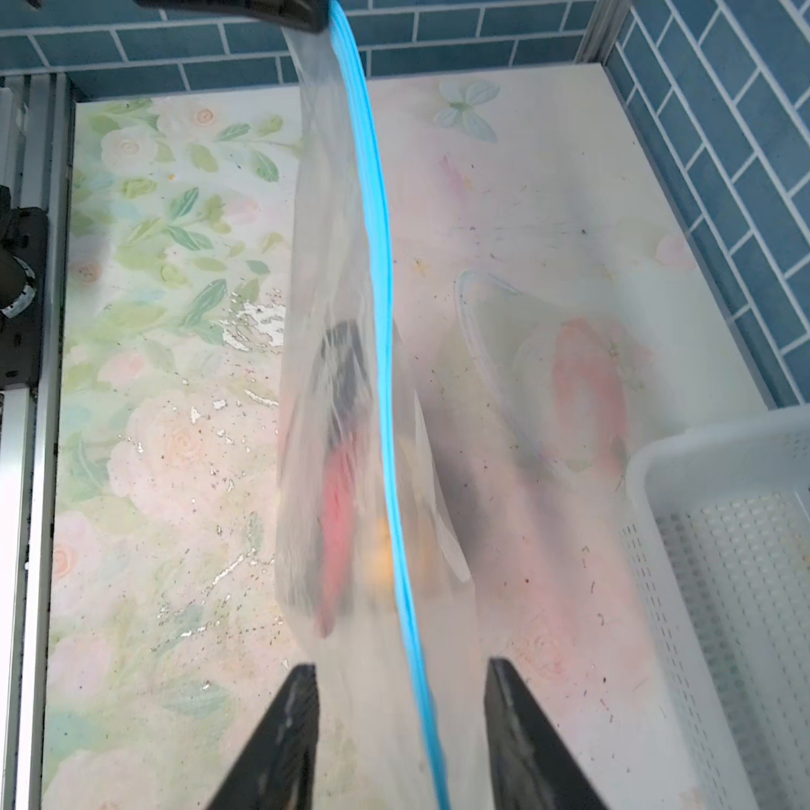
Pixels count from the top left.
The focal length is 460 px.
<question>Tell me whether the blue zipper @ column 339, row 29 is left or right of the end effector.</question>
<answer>left</answer>
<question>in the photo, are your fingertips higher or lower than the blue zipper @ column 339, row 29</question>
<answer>lower</answer>
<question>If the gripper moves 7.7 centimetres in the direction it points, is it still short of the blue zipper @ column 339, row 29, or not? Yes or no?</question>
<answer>yes</answer>
